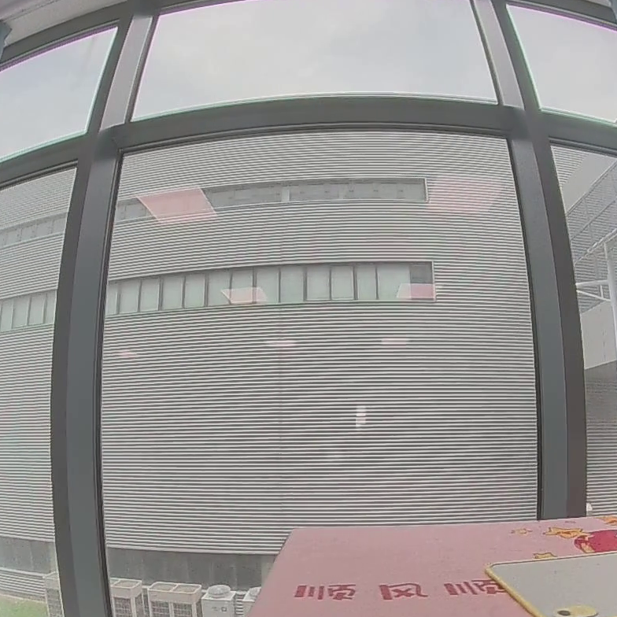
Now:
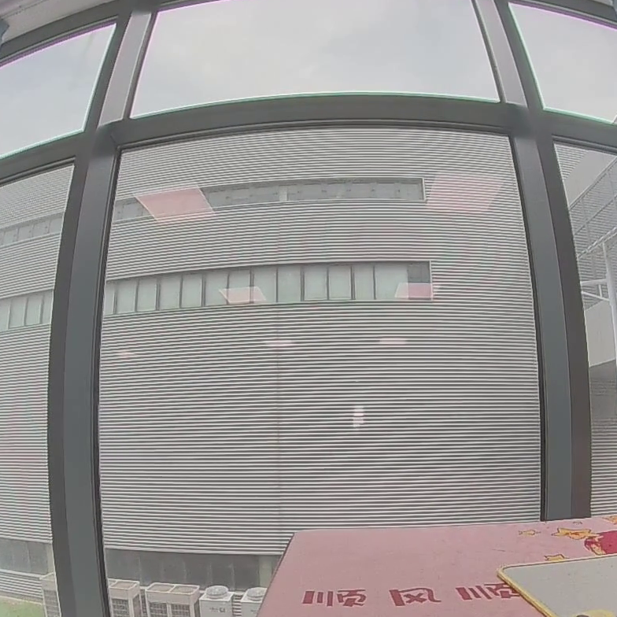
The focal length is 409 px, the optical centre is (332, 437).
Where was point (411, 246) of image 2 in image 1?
[413, 247]
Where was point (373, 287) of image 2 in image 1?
[376, 288]
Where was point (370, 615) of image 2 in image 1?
[358, 609]
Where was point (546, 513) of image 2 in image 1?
[542, 513]
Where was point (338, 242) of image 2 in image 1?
[337, 244]
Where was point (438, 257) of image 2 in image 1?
[438, 258]
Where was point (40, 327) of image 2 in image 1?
[43, 327]
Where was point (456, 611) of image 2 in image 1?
[442, 605]
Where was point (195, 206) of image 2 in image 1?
[198, 207]
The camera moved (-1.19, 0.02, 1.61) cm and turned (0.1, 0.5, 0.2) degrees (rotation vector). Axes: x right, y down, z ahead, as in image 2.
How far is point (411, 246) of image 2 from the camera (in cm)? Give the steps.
Same point in image 1: (413, 247)
Lens distortion: too large to triangulate
Depth ≈ 115.6 cm
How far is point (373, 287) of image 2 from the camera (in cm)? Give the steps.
Same point in image 1: (376, 288)
Lens distortion: too large to triangulate
Depth ≈ 115.9 cm
